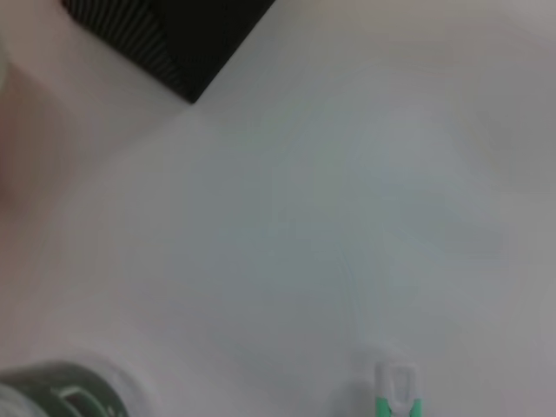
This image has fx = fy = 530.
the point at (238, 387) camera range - 0.209 m.
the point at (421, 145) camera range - 0.227 m.
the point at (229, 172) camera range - 0.226 m.
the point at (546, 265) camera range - 0.216 m.
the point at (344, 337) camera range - 0.212 m.
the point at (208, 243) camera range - 0.220 m.
